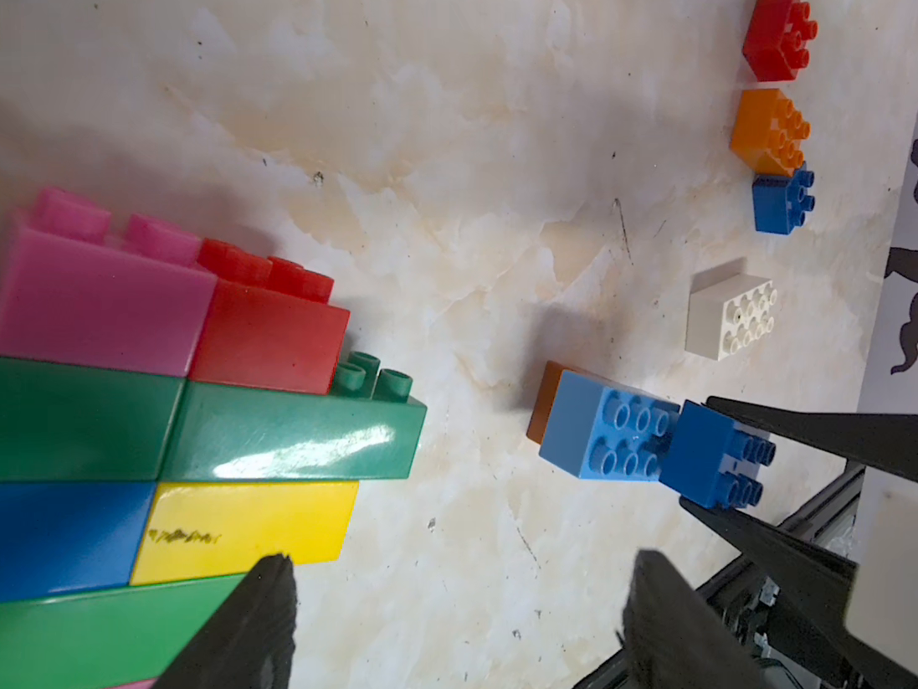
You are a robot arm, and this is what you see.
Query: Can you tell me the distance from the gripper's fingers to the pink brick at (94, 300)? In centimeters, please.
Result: 7.6 centimeters.
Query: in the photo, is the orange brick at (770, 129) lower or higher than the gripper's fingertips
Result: Higher.
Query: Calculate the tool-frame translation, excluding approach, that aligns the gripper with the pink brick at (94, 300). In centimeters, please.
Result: 6.0 centimeters left / 4.2 centimeters up.
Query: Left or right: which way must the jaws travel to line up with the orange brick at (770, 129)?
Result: Right.
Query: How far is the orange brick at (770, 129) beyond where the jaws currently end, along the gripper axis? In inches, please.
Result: 9.3 inches.
